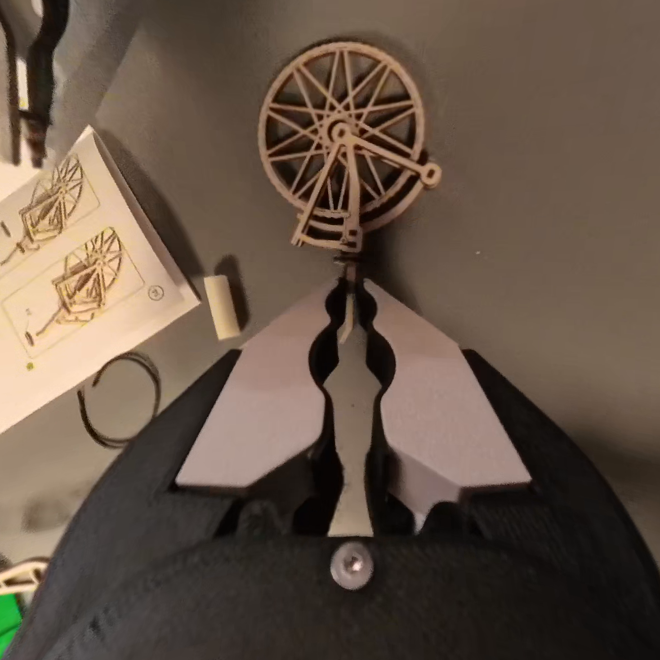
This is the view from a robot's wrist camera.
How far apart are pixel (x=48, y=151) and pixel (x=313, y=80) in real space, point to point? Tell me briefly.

Straight line: 96 mm.

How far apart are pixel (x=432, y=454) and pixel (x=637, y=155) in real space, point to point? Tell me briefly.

Straight line: 144 mm.

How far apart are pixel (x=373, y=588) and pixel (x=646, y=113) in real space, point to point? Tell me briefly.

Straight line: 177 mm.

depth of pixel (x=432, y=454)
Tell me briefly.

Estimated at 69 mm.

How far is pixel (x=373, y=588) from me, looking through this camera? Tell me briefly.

49 mm.

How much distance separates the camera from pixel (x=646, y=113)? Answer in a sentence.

Pixel (x=646, y=113) sits about 123 mm away.

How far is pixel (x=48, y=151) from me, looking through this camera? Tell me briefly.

Close to 98 mm.

